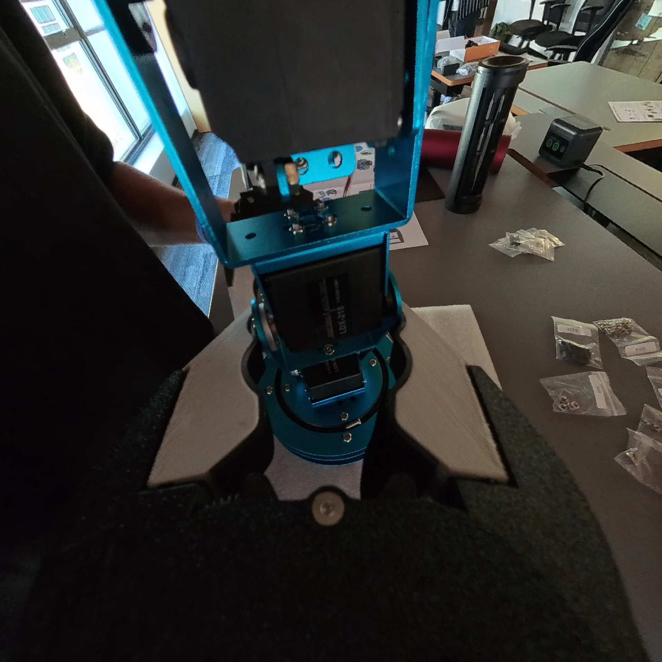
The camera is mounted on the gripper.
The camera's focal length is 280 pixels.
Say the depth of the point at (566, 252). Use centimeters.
38.2 centimeters.
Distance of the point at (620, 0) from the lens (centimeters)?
207.2 centimeters.
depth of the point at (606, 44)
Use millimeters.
3516 millimeters.
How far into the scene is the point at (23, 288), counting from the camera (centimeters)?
16.4 centimeters.
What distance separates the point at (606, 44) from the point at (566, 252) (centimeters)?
567.9 centimeters.
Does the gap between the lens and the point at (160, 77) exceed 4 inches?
No.
